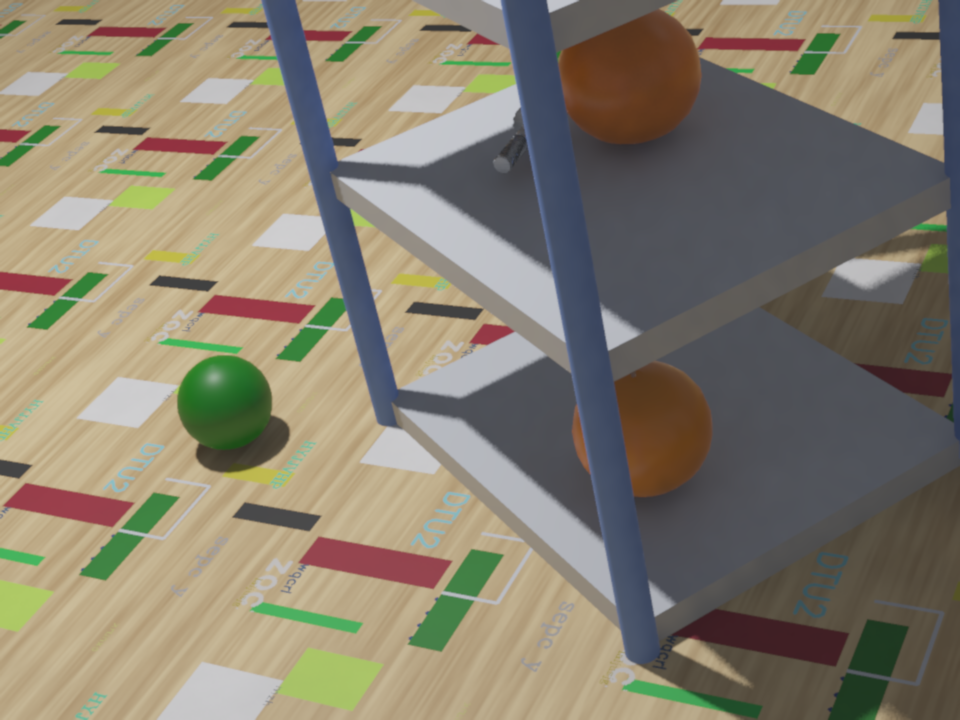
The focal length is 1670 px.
The camera sees the point at [641, 458] at a depth of 82.9 cm.
When the ball near [224, 402] and the point at [109, 197] are compared by distance to the camera, the closer is the ball near [224, 402].
The camera is separated from the point at [793, 396] by 91.6 cm.
Seen from the camera, the point at [450, 657] lies at a depth of 82.0 cm.
